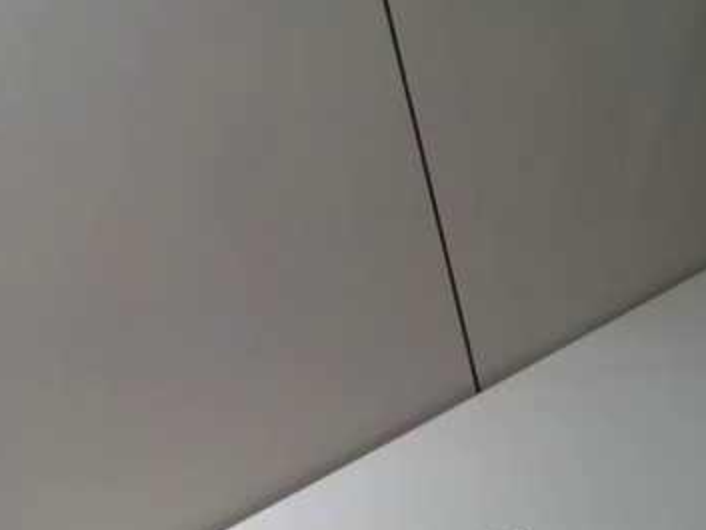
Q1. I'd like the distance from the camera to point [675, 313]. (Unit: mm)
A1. 719

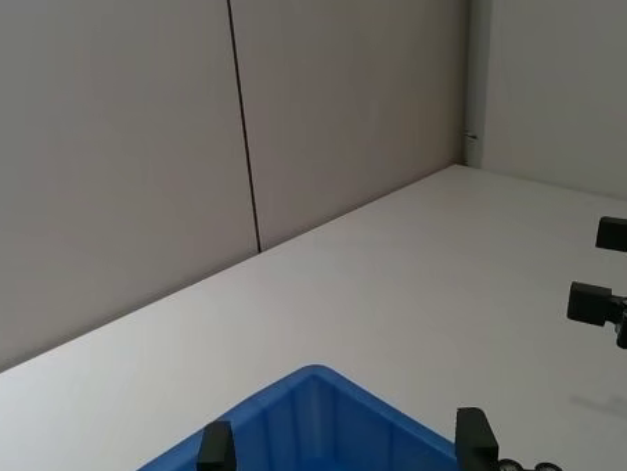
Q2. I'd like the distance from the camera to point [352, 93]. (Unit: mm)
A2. 697

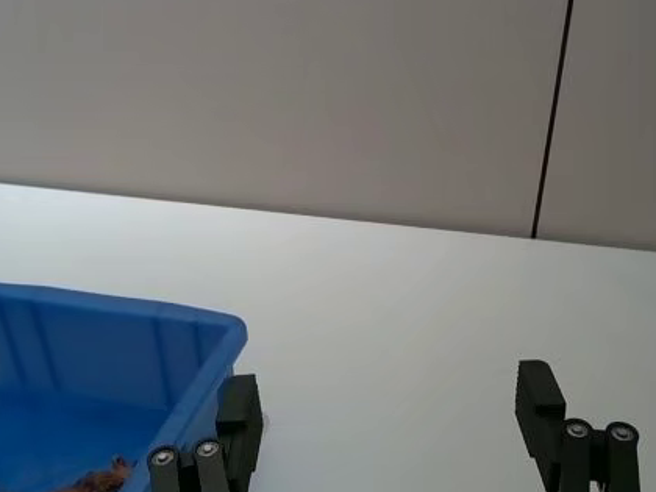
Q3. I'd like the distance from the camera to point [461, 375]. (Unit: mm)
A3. 398

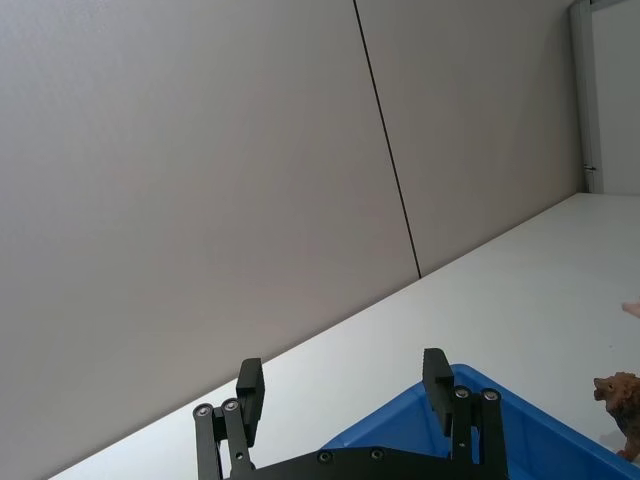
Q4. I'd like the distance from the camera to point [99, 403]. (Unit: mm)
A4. 456

